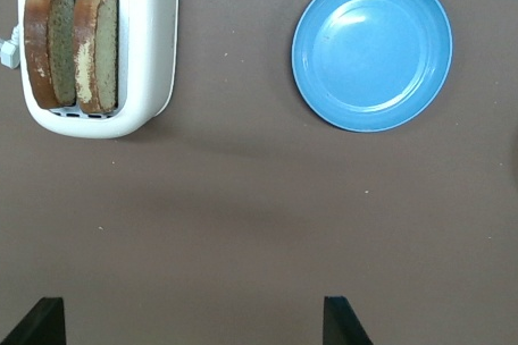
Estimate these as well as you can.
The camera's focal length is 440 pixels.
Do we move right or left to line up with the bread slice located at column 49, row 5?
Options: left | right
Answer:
left
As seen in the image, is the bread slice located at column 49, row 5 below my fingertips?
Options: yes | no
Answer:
no
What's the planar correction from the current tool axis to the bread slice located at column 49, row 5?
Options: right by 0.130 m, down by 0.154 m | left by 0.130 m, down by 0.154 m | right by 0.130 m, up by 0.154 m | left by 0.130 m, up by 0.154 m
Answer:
left by 0.130 m, up by 0.154 m
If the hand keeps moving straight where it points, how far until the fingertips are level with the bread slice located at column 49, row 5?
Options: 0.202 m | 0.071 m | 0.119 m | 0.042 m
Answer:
0.202 m
